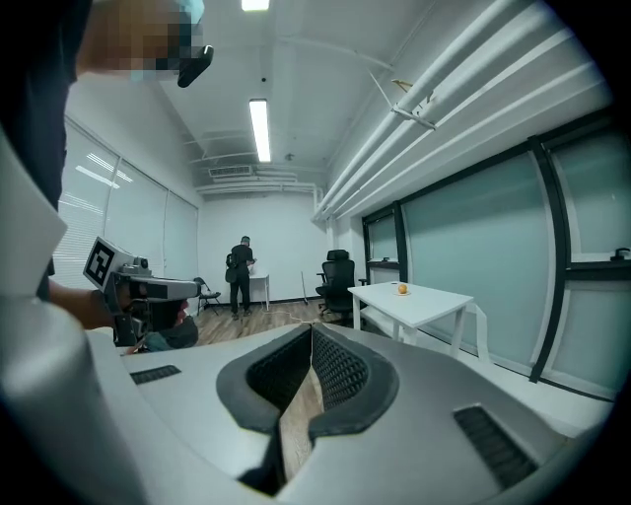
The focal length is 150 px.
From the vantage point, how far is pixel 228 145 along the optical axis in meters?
2.418

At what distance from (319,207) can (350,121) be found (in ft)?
5.455

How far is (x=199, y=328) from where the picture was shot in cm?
196.9

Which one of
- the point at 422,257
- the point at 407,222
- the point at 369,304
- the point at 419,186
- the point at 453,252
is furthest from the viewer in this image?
the point at 407,222

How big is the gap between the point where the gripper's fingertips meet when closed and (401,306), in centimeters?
98.6

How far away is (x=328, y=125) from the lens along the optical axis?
85.28 inches

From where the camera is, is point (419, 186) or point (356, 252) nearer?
point (419, 186)

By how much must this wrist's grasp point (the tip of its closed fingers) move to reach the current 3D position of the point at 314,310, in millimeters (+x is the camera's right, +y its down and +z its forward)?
(-15, 1183, 2863)

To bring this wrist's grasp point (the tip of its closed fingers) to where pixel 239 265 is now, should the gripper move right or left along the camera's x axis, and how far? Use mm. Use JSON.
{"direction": "left", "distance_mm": 1416}

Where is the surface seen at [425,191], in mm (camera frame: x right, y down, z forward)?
(1291, -689, 1447)

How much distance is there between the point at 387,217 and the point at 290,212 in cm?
234.8

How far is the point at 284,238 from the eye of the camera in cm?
360.5

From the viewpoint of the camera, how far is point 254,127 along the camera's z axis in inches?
61.41

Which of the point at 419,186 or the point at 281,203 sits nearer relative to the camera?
the point at 419,186

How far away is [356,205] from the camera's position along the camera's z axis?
255.2cm

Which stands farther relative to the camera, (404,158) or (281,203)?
(281,203)

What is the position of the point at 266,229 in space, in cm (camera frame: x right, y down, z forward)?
(-117.7, -52.0, 351.5)

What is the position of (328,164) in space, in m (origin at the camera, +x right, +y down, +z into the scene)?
(0.314, -1.977, 3.125)

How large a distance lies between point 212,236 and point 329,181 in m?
3.128

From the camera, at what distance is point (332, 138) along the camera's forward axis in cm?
249.9

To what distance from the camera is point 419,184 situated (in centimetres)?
136.0

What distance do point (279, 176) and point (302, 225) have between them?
1.312 m

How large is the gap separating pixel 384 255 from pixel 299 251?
201.2 centimetres

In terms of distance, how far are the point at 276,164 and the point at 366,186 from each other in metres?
2.332

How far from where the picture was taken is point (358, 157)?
1292 mm

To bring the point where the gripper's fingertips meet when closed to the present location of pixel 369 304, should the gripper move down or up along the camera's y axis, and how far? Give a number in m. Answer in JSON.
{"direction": "down", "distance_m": 0.355}

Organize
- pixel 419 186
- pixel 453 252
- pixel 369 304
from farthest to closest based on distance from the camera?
pixel 419 186 > pixel 453 252 > pixel 369 304
